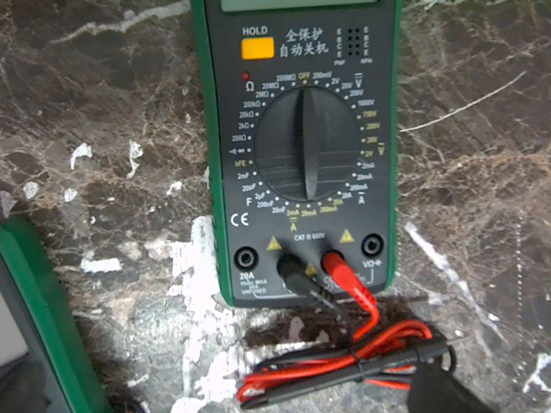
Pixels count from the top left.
What's the depth to the dark green multimeter near column 303, row 79?
[a] 6 inches
[b] 3 inches
Answer: [a] 6 inches
What's the depth to the spot at pixel column 489, row 250?
[a] 17 inches
[b] 9 inches
[c] 4 inches
Answer: [b] 9 inches
What's the depth to the spot at pixel column 451, row 231?
[a] 8 inches
[b] 15 inches
Answer: [a] 8 inches
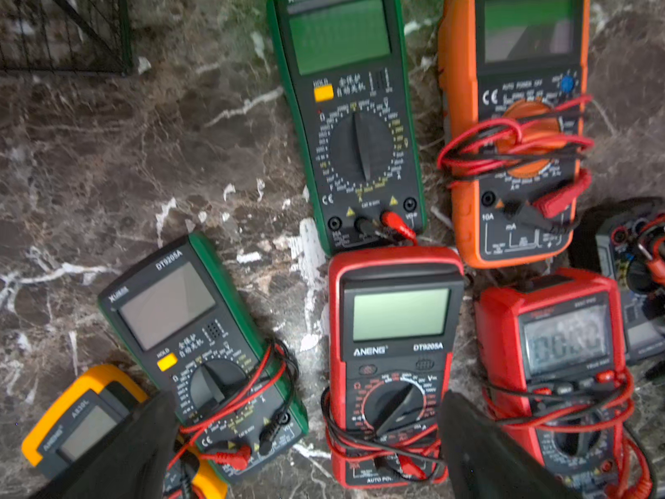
What's the depth to the yellow multimeter near column 81, row 423?
[a] 7 inches
[b] 2 inches
[c] 12 inches
[d] 4 inches
Answer: [a] 7 inches
What's the depth to the marble tabletop near column 45, row 173?
[a] 16 inches
[b] 70 inches
[c] 7 inches
[d] 33 inches
Answer: [c] 7 inches
What's the depth to the spot at pixel column 153, row 425?
[a] 3 inches
[b] 2 inches
Answer: [a] 3 inches
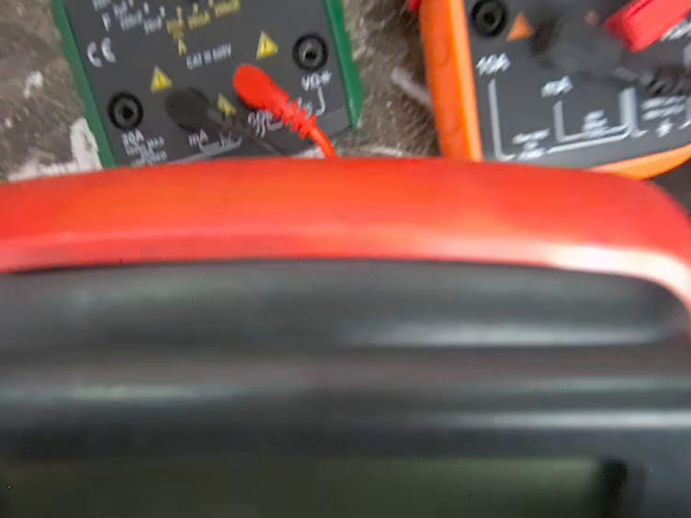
What's the depth to the spot at pixel column 631, row 36?
[a] 18 inches
[b] 11 inches
[c] 4 inches
[d] 6 inches
Answer: [d] 6 inches
What's the depth to the spot at pixel column 538, row 3?
[a] 7 inches
[b] 4 inches
[c] 17 inches
[d] 11 inches
Answer: [a] 7 inches
What's the depth to the spot at pixel column 421, row 66?
[a] 8 inches
[b] 22 inches
[c] 13 inches
[d] 5 inches
Answer: [a] 8 inches
